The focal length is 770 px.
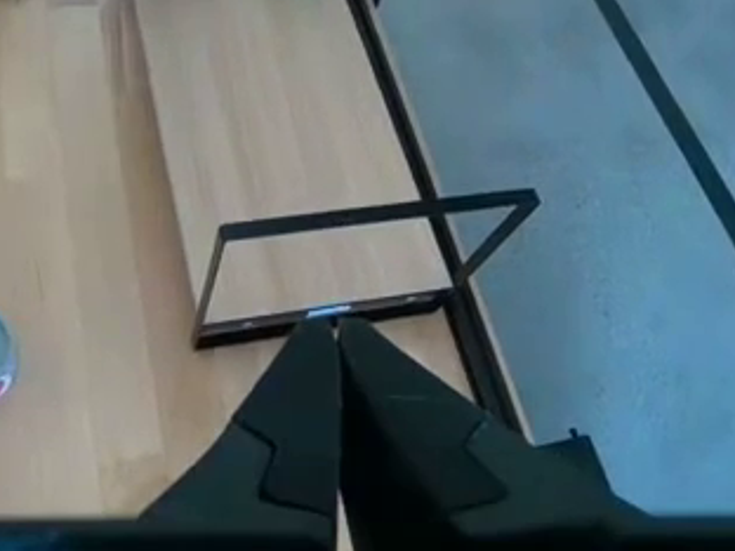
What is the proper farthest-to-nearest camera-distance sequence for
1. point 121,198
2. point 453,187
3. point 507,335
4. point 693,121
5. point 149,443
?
point 693,121 → point 453,187 → point 507,335 → point 121,198 → point 149,443

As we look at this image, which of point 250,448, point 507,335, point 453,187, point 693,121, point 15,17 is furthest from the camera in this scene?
point 693,121

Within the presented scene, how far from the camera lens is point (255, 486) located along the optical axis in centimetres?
6.1

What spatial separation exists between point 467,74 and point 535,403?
0.864m

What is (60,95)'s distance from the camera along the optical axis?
0.630 meters

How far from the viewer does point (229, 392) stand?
1.846 feet

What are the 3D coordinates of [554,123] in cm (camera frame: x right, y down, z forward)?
(46.1, -38.6, 198.4)

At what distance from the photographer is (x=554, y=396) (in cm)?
162.5

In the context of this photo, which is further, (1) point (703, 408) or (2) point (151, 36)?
(1) point (703, 408)

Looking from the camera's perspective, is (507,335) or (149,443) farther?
(507,335)

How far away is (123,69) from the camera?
0.662 m

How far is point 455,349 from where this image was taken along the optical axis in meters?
0.626

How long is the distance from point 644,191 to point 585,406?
24.21 inches

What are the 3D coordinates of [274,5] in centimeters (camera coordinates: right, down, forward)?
(-8.7, -25.0, 68.4)

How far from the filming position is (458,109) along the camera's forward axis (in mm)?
1916

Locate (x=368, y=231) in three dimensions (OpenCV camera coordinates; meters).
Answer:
(-0.002, -0.035, 0.605)

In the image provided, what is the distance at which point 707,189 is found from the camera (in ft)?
6.652

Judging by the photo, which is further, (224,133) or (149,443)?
(224,133)

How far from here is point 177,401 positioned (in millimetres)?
548

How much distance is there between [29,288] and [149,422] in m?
0.139

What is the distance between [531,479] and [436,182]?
614 mm

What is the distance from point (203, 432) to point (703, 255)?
1.645 metres

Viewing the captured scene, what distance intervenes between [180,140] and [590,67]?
175.6 cm
